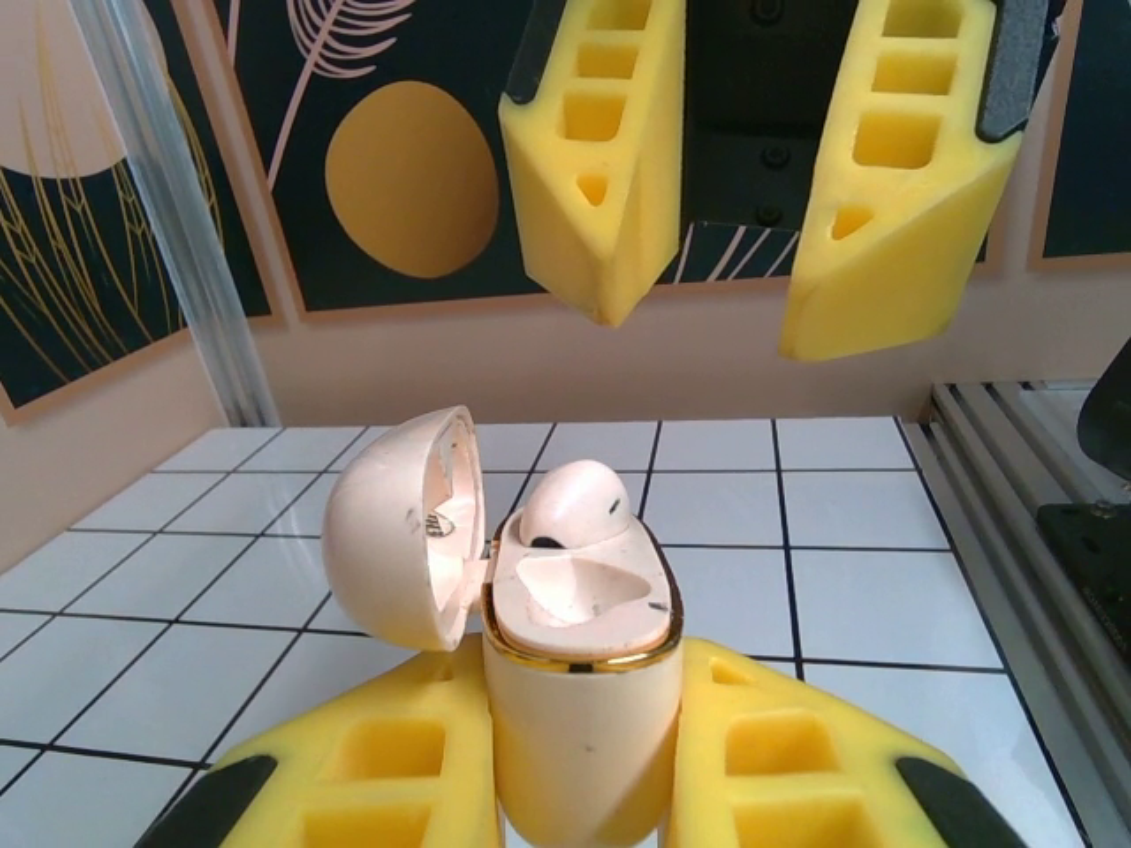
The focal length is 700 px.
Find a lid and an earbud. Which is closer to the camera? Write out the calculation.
Lid: pixel (402, 525), depth ≈ 6.7 cm
Earbud: pixel (578, 507), depth ≈ 9.4 cm
Comparison: 6.7 < 9.4
Closer to the camera: lid
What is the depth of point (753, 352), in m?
0.667
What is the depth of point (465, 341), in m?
0.728
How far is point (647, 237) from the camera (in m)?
0.122
